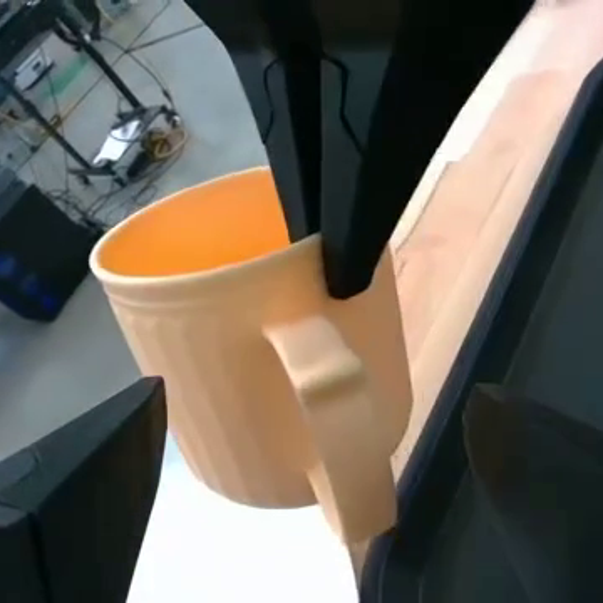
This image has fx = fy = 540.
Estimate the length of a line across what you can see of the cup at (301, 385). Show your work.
Actual size ≈ 12.0 cm
Edges: (201, 185), (375, 533)
Size in pixels = √((375 - 201)² + (533 - 185)²) = 389 px
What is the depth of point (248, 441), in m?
0.145
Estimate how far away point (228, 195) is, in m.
0.184
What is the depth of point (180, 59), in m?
3.775
